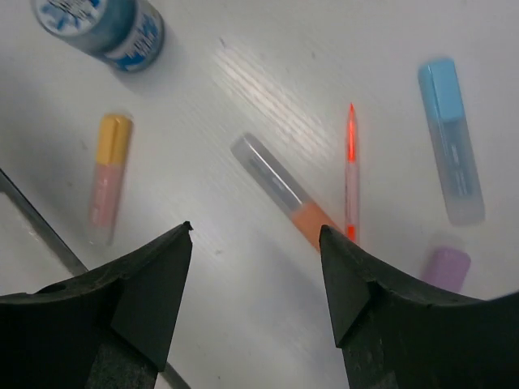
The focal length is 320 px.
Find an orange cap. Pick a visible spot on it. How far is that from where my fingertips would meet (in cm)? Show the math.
Where the fingertips would meet: at (254, 233), depth ≈ 14.9 cm
Orange cap: at (116, 126), depth ≈ 27.4 cm
Ahead = object depth - fingertip depth = 27.4 - 14.9 = 12.5 cm
Right of the fingertips ≈ -12.4 cm
Down from the fingertips ≈ -7.7 cm
Straight-line distance = sqrt(ahead^2 + right^2 + down^2) = sqrt(12.5^2 + (-12.4)^2 + (-7.7)^2) = 19.2 cm
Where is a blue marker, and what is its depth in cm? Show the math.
Position in the image: (436, 74)
Edges: (434, 60), (469, 224)
Size in the image = sqrt((469 - 434)^2 + (224 - 60)^2) = 168 px
Real size ≈ 12.0 cm
Depth = focal length * real size / size in the image = 320 * 12.0 / 168 = 22.9 cm
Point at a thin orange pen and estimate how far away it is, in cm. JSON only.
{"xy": [352, 166], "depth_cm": 24.8}
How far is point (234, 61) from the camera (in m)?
0.265
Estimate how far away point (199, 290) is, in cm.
27.7
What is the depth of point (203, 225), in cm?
27.5
